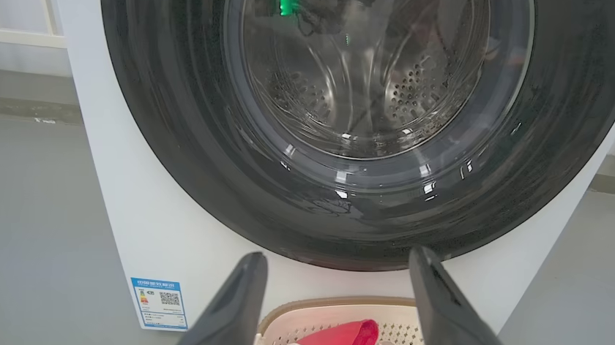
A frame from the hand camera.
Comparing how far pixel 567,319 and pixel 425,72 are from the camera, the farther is pixel 567,319.
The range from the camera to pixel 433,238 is 40 cm.
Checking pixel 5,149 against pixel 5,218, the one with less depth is pixel 5,218.
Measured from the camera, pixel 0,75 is 115 cm away.
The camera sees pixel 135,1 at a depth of 30 cm.
